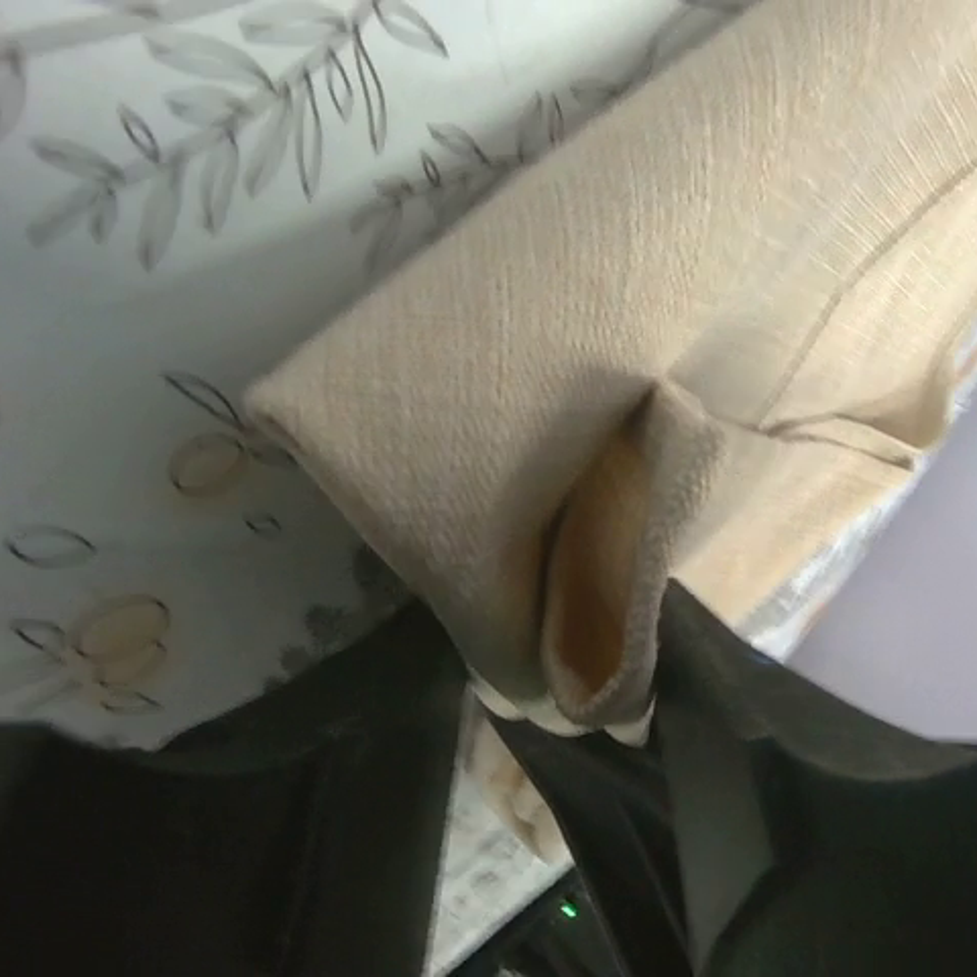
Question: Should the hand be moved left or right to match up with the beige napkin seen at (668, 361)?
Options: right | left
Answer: right

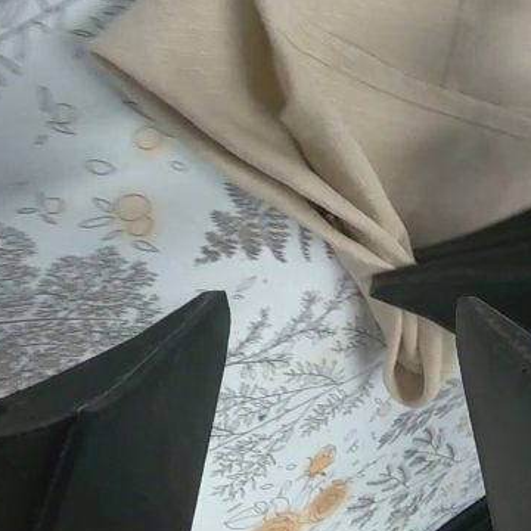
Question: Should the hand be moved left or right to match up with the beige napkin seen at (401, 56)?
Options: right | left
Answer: right

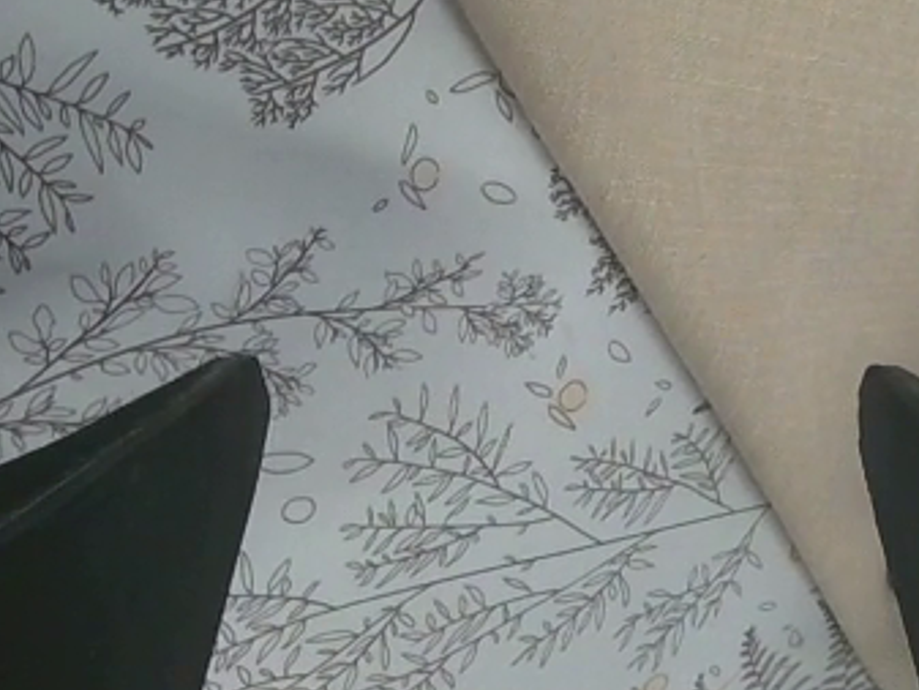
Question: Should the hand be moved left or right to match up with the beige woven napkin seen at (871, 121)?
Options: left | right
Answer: right

